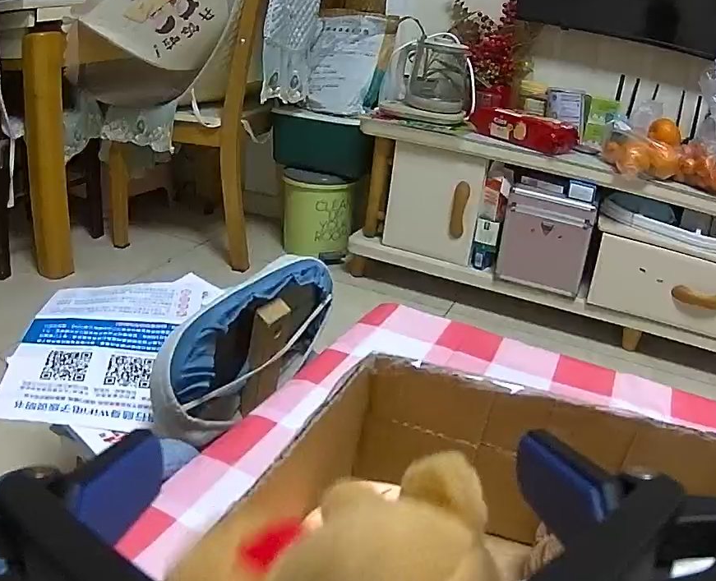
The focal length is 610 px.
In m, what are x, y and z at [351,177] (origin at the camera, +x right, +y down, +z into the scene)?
(-0.016, -0.289, 1.558)

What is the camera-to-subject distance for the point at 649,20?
1.247m

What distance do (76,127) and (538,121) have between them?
1.125m

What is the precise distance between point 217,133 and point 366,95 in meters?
0.409

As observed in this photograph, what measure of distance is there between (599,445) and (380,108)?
1.305 metres

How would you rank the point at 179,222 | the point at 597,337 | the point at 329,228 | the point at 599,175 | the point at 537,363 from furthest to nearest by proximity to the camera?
the point at 179,222 > the point at 329,228 > the point at 597,337 > the point at 599,175 > the point at 537,363

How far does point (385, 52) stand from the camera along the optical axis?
1.546 metres

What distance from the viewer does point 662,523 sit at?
0.078 metres

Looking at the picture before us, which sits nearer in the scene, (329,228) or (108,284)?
(108,284)

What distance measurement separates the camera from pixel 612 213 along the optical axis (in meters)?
1.274

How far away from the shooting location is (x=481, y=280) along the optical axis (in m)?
1.414

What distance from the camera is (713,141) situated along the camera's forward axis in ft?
3.767

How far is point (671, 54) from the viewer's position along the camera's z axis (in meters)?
1.294

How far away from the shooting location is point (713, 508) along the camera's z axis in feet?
0.272

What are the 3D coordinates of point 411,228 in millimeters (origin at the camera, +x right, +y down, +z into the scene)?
(129, -149, 1480)

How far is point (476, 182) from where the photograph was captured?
1.365 m

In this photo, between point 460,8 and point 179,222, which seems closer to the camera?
point 460,8

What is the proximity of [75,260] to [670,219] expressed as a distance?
4.926 ft

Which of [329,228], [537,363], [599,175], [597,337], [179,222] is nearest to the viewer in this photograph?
[537,363]

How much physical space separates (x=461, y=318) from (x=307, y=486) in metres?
1.186

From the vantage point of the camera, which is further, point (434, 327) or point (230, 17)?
point (230, 17)

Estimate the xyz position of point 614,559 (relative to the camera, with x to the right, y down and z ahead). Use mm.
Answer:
(34, 35, 71)

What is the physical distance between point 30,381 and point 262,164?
53.20 inches
